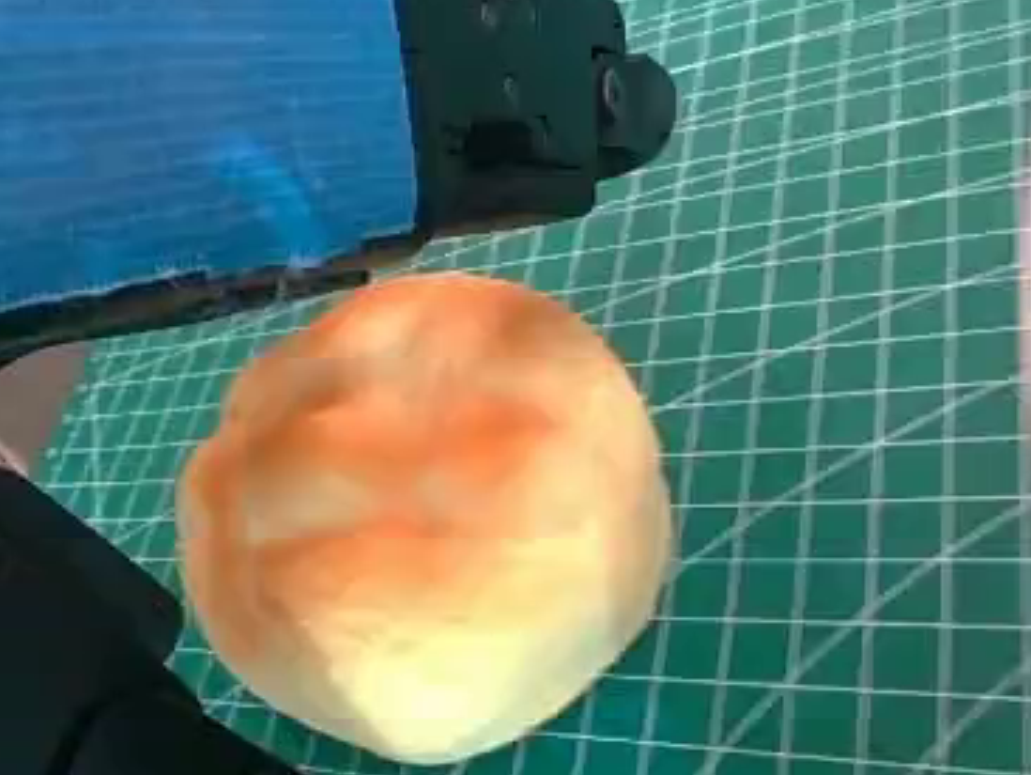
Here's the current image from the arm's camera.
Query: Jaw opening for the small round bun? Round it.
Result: around 7 cm
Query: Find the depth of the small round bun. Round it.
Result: around 15 cm
